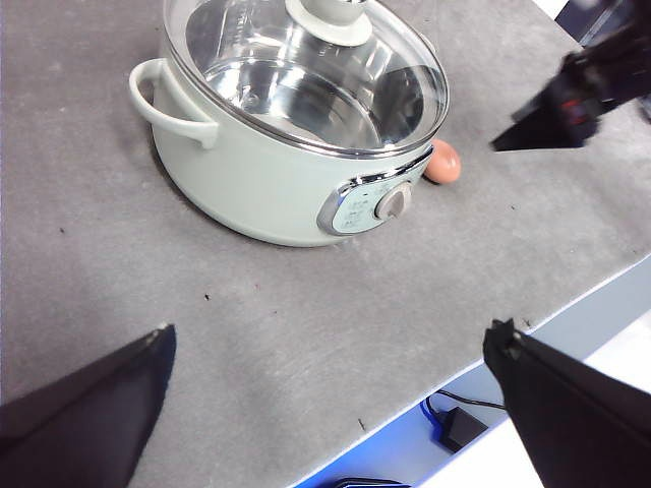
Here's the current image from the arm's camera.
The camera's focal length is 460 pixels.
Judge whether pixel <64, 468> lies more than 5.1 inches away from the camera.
no

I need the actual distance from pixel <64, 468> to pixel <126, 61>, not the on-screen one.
51.1 centimeters

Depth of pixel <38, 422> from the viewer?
8.0 centimeters

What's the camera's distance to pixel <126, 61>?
50.2 centimeters

